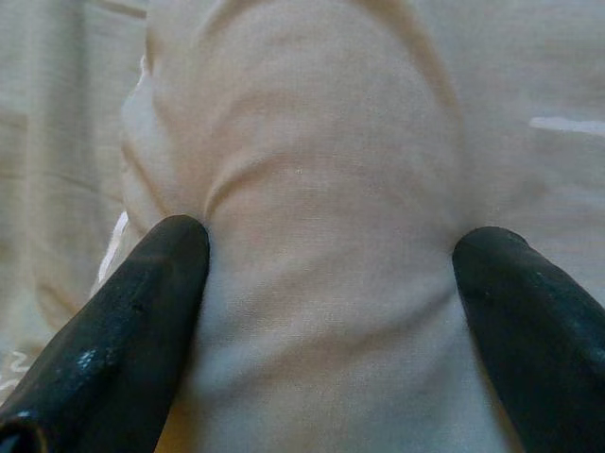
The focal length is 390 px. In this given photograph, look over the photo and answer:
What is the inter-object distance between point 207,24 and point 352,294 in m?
0.075

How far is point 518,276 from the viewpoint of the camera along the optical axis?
0.242 ft

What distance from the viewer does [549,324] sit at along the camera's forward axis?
0.065 meters

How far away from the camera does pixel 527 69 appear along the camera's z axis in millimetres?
102

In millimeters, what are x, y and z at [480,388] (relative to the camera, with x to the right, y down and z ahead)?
(40, 37, 84)

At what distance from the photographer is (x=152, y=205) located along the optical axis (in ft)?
0.359

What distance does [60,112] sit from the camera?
0.158 meters

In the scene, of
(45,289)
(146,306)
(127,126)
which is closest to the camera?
(146,306)

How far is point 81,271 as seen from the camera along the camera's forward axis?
15.2cm

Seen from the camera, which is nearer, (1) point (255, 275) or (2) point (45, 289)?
(1) point (255, 275)

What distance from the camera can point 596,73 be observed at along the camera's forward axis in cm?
10.1

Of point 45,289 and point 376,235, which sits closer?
point 376,235

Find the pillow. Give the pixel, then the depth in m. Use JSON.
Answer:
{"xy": [321, 189], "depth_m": 0.083}

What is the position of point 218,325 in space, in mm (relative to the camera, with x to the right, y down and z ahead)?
(-18, 22, 82)

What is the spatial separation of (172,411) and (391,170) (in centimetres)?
7.0

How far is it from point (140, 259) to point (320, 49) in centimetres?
6.1

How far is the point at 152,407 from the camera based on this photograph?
67 millimetres

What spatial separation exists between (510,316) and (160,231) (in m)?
0.078
